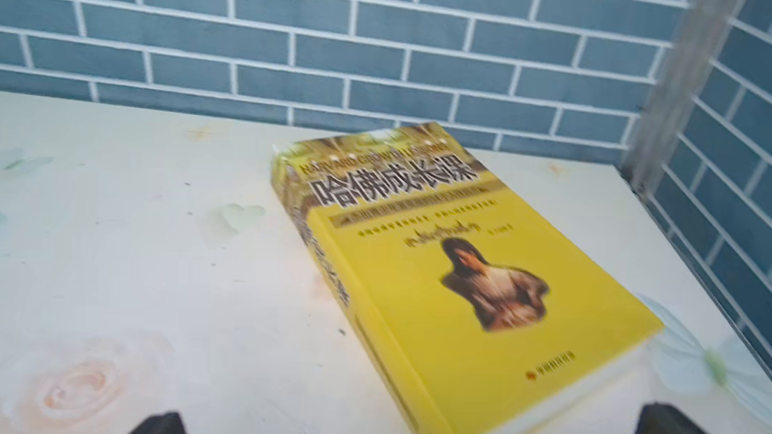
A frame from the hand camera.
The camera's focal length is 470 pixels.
(1) Distance, please: fingertips to the yellow book.
Solution: 20.5 centimetres
